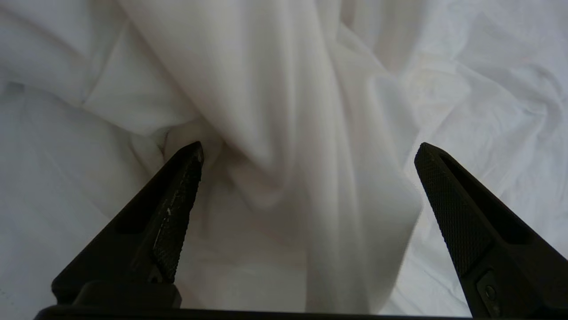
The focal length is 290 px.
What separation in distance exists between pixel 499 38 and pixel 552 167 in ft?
0.369

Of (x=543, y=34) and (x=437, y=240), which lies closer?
(x=437, y=240)

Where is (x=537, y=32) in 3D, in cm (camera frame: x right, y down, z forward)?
(20.1, -10.4, 22.7)

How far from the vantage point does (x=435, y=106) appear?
19.8 cm

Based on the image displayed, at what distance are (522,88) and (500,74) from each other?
1.9 centimetres

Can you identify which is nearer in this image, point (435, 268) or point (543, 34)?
point (435, 268)

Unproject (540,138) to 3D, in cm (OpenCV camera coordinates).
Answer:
(19.8, -1.9, 22.1)

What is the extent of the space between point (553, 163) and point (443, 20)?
0.491ft

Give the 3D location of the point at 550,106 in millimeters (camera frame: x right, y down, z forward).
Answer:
(202, -43, 217)

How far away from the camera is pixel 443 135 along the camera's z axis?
20.3cm

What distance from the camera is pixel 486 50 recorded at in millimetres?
219

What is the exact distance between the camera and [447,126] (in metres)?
0.205

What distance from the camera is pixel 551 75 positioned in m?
0.216

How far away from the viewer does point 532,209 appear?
0.223m

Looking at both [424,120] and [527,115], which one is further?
[527,115]

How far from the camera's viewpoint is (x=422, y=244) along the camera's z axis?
19.7cm

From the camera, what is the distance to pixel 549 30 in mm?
233

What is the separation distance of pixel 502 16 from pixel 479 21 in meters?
0.023

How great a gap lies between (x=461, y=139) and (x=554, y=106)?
0.082 meters

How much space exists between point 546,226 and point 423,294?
134mm

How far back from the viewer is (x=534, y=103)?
217 mm
